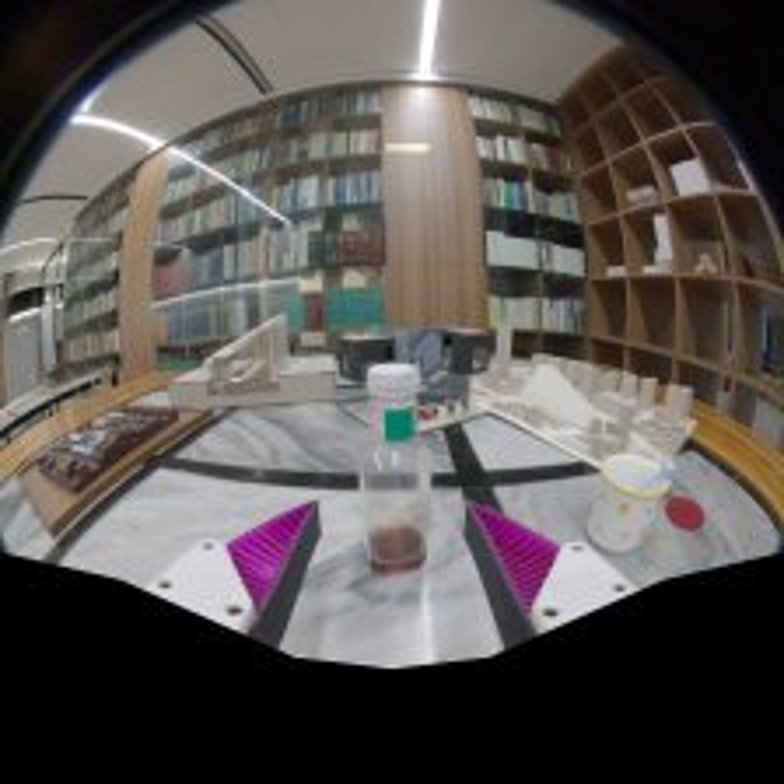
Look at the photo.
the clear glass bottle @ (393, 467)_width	0.055 m
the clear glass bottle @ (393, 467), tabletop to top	0.199 m
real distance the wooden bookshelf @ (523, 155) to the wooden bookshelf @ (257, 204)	2.275 m
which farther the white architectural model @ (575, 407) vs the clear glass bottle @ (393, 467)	the white architectural model
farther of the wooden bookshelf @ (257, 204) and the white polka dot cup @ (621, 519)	the wooden bookshelf
